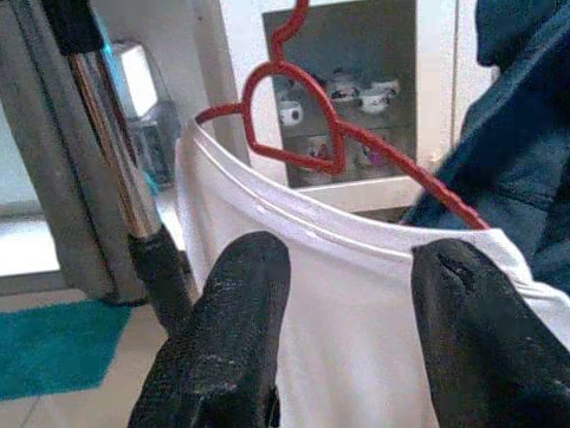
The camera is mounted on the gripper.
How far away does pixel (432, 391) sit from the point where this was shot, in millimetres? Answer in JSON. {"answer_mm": 87}
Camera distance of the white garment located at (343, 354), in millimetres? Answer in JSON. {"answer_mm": 301}
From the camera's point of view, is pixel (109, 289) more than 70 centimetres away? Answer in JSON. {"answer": true}
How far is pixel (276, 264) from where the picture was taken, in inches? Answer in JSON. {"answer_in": 3.4}
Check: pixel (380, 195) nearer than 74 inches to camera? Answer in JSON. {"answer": true}
